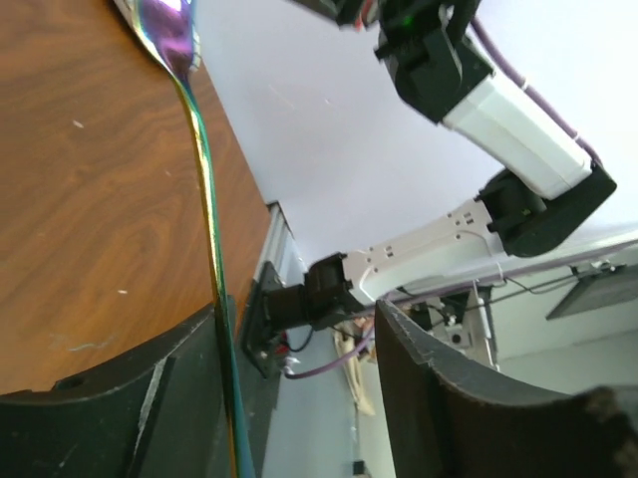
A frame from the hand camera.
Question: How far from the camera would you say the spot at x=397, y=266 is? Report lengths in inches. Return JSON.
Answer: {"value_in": 19.3}

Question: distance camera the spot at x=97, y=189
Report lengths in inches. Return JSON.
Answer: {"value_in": 12.3}

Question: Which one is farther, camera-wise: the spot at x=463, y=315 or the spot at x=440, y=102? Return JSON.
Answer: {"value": "spot at x=463, y=315"}

